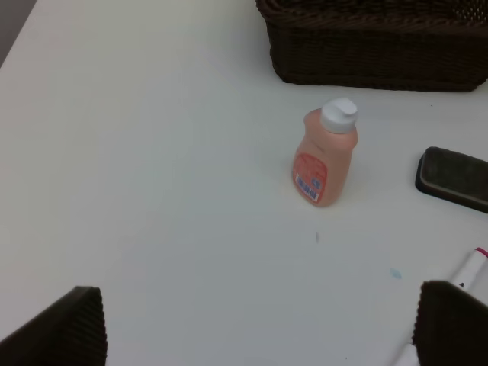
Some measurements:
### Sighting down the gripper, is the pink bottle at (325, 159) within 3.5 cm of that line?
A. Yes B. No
B

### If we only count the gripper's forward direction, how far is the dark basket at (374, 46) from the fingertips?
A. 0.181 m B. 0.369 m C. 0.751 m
B

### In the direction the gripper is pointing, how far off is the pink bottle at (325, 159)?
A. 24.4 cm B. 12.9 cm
A

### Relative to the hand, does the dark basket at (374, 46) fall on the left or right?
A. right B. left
A

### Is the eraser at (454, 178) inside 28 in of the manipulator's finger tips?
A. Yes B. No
A

